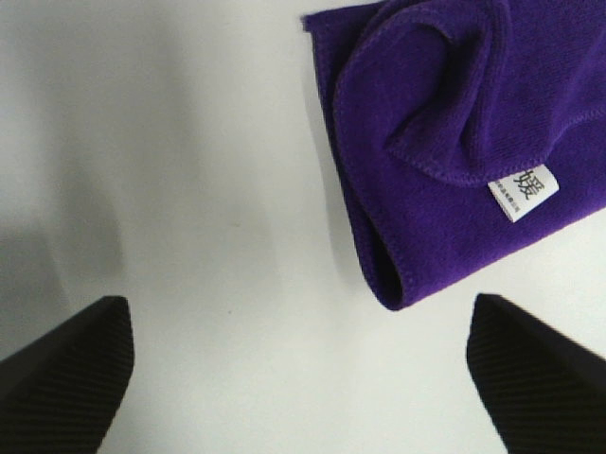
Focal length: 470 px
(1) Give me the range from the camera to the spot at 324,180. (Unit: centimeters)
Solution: Estimated at 19.6 cm.
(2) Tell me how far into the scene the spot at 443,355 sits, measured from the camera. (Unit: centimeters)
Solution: I'd estimate 23.1 cm.
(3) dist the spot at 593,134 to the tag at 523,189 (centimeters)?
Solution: Estimated: 5.7 cm.
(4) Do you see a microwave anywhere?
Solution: Nope
